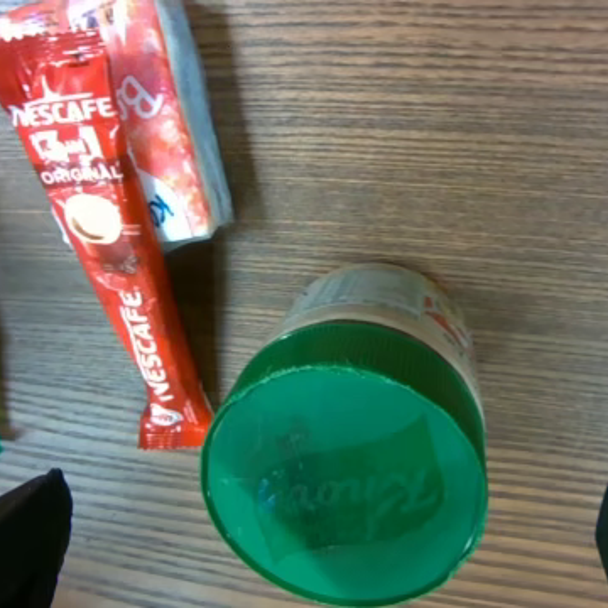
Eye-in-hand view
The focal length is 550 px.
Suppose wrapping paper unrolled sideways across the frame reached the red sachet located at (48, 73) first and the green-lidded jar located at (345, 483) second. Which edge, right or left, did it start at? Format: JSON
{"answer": "left"}
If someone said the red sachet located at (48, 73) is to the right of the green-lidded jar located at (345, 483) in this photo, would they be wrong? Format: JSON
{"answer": "yes"}
